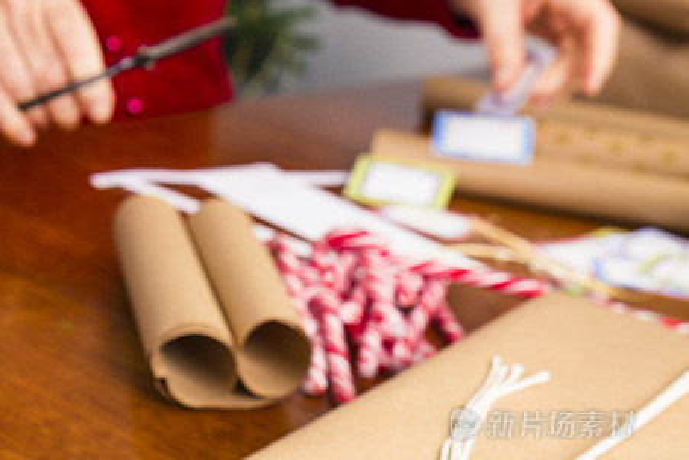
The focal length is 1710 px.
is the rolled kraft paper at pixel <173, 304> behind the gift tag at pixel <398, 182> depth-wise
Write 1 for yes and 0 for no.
0
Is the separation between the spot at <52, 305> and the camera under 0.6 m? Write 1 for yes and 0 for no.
0
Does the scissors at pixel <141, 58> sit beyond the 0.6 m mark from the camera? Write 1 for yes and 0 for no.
1
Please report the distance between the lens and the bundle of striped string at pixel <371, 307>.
101.9 cm from the camera.
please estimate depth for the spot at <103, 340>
Roughly 101.2 cm from the viewpoint.
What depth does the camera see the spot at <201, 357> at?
Somewhere near 96.6 cm.
